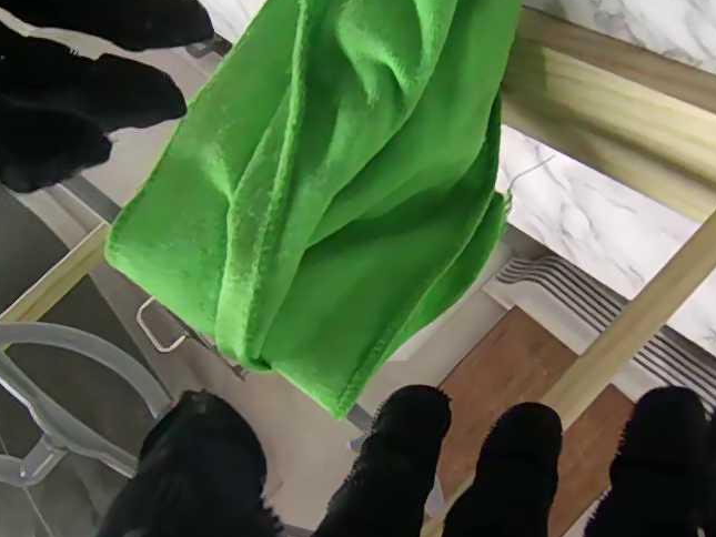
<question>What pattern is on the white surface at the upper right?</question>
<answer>It has grey, marble-like veins.</answer>
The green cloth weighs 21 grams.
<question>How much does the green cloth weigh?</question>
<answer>21 grams</answer>
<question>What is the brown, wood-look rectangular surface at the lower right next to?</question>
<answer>A striped strip</answer>
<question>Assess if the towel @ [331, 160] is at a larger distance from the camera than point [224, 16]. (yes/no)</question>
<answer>No.</answer>
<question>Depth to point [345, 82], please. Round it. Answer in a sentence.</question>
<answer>Measured from the camera, point [345, 82] is 25 cm away.</answer>
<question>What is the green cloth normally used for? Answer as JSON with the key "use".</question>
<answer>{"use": "wiping or drying things"}</answer>
